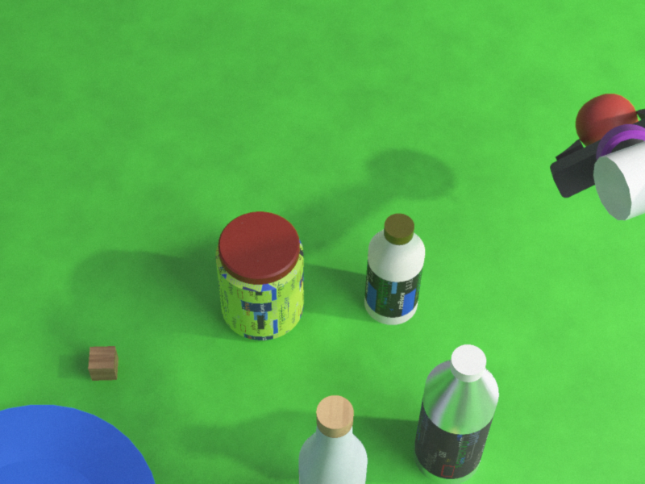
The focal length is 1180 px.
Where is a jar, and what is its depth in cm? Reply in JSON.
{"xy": [260, 275], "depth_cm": 116.2}
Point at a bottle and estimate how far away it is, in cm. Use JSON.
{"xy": [455, 417], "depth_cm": 105.6}
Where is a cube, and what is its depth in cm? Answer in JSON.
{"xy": [103, 363], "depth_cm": 121.4}
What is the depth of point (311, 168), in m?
1.393
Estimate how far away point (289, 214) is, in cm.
135.6
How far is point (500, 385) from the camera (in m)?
1.234
